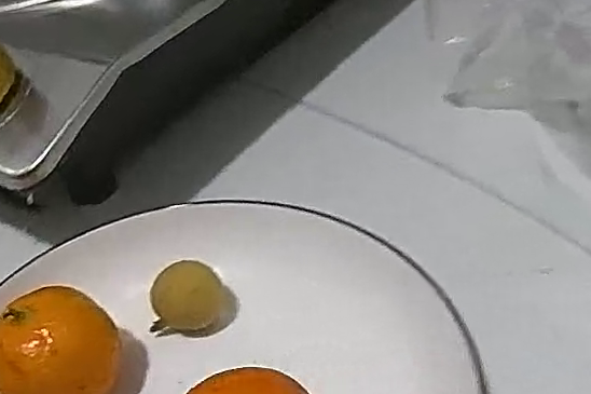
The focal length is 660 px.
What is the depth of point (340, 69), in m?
0.362
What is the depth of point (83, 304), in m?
0.201
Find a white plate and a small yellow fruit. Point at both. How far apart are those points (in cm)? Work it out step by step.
White plate: pixel (342, 312), depth ~ 21.5 cm
Small yellow fruit: pixel (192, 302), depth ~ 21.9 cm
Offset across the image ~ 4.9 cm
Depth offset = 21.9 - 21.5 = 0.4 cm
Distance = sqrt(offset across the image**2 + depth offset**2) = sqrt(4.9**2 + 0.4**2) = 4.9 cm
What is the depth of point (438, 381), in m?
0.180
